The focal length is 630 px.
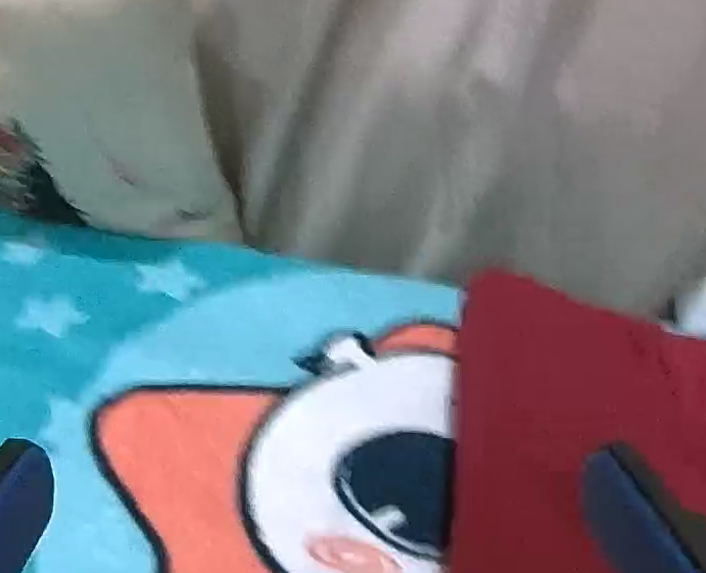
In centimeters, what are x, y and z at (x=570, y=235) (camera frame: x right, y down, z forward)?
(19.0, -4.3, 52.7)

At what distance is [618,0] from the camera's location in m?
0.408

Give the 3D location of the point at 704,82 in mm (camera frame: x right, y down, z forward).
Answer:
(278, -156, 421)

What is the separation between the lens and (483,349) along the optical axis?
0.387 metres

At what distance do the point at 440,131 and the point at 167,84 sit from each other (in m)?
0.223

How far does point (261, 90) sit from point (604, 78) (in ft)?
0.936

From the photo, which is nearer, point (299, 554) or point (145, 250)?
point (299, 554)

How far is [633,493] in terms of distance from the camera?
92 mm

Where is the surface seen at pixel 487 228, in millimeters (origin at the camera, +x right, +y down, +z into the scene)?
(118, -50, 542)

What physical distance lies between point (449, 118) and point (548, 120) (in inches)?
3.21

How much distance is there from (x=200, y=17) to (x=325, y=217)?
0.211 metres

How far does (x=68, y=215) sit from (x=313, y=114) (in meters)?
0.241

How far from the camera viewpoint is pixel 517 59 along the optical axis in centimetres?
45.6

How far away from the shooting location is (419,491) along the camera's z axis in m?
0.344

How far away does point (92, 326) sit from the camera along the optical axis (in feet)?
1.452

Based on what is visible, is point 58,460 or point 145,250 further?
point 145,250

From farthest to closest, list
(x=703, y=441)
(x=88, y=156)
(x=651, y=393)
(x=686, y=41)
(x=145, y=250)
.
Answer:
(x=145, y=250), (x=88, y=156), (x=686, y=41), (x=651, y=393), (x=703, y=441)

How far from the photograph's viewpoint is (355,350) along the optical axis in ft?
1.473

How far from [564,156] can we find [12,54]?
17.62 inches

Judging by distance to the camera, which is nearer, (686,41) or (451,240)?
(686,41)

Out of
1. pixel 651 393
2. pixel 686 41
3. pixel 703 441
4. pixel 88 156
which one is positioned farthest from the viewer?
pixel 88 156

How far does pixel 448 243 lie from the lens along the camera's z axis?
1.835 ft

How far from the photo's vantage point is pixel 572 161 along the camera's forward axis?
0.489 m
